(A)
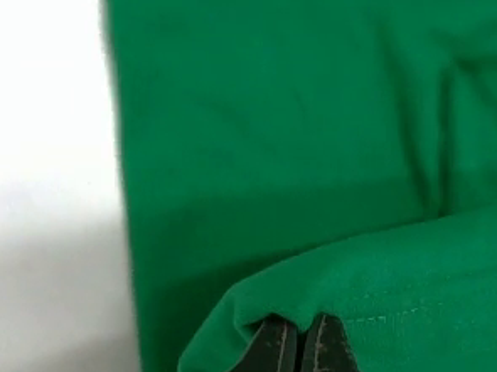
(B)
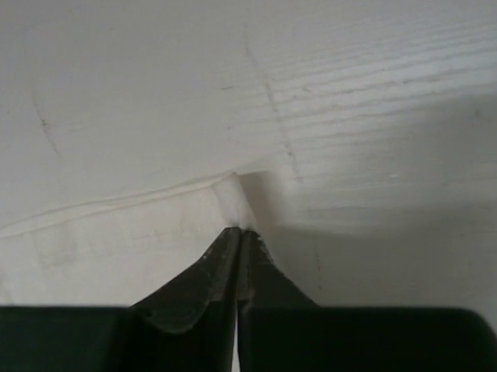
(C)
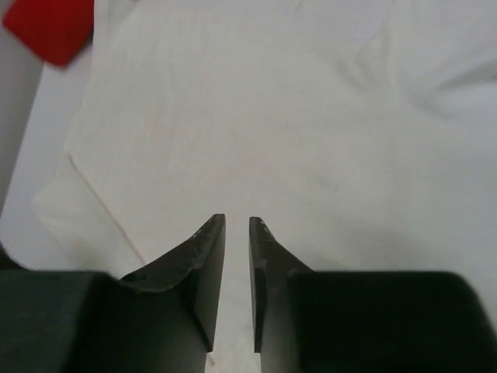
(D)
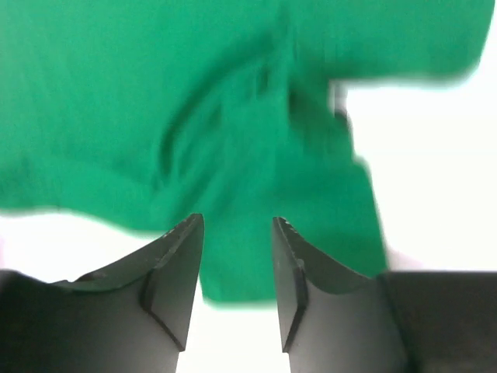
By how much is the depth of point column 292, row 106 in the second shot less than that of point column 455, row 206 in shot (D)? 0.051 m
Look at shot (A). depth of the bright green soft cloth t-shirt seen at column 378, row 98 0.247 m
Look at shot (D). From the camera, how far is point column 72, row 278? 0.402 m
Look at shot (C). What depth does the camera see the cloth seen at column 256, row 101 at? 0.300 m
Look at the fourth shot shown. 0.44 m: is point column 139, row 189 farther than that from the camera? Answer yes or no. no
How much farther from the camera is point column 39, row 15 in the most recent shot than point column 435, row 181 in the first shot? 0.111 m
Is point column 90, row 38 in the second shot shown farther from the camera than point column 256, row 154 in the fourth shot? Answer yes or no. no
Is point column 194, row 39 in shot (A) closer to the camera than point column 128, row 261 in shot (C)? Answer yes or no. yes
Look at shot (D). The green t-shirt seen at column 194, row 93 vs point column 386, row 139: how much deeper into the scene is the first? 0.067 m
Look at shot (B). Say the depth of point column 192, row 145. 0.168 m
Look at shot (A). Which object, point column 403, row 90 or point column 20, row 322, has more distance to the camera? point column 403, row 90
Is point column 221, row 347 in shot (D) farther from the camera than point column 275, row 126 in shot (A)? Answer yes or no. yes
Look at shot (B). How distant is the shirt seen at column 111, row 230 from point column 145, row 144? 0.047 m
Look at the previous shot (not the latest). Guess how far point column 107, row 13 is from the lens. 0.450 m
